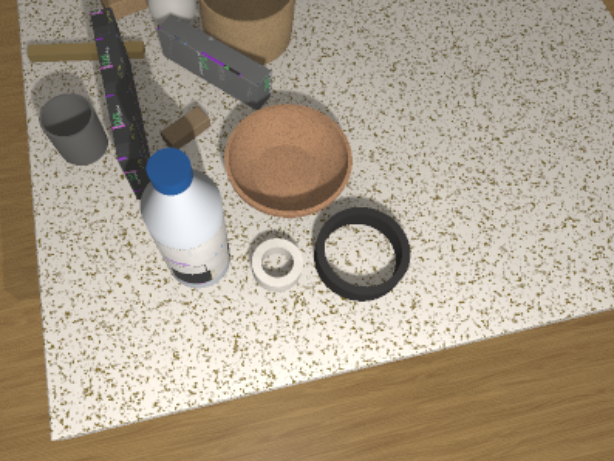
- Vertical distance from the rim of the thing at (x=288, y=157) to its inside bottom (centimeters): 3 cm
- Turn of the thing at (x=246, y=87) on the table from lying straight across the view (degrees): 33°
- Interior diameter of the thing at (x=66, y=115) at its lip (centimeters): 5 cm
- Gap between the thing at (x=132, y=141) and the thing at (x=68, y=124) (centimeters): 2 cm
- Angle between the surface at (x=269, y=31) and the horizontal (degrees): 89°
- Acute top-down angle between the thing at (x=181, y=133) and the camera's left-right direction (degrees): 43°
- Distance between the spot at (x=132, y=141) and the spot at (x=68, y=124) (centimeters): 13 cm
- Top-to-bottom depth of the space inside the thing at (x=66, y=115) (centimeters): 5 cm
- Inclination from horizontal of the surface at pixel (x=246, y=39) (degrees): 89°
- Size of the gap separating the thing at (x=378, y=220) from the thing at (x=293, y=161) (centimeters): 1 cm
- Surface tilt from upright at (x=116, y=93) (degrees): 90°
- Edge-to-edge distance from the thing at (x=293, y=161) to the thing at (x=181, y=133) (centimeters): 4 cm
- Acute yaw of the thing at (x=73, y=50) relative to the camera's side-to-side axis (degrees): 5°
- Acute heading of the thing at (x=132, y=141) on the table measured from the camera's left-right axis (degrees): 73°
